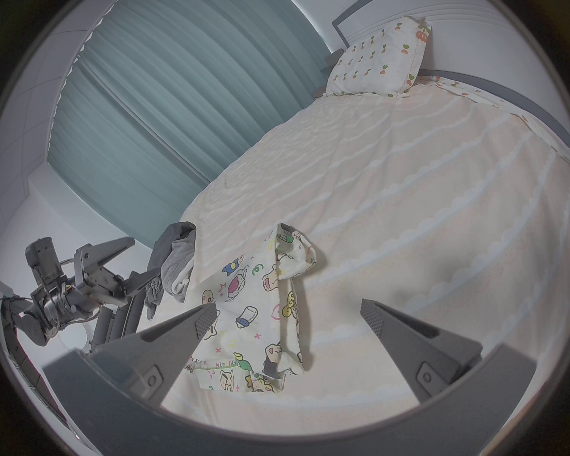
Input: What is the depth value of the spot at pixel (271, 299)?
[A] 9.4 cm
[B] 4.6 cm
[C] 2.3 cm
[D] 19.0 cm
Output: [D]
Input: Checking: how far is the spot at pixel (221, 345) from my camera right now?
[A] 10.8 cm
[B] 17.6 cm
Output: [B]
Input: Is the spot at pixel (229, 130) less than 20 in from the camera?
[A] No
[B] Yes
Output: [A]
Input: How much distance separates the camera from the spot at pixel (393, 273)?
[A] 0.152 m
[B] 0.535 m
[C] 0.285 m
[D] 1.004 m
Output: [A]
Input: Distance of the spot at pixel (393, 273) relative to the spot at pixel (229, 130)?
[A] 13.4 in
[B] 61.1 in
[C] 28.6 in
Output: [B]
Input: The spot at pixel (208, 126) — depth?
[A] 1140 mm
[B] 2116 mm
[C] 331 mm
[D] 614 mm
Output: [A]
